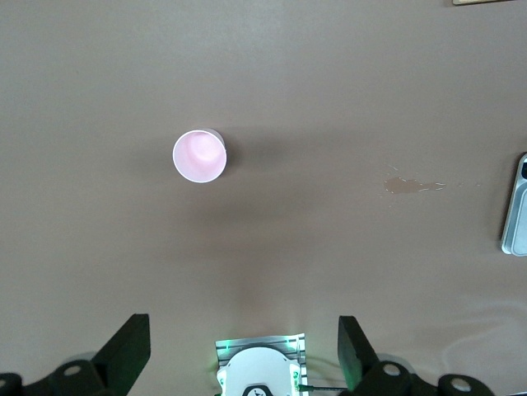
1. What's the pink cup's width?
Roughly 8.3 cm.
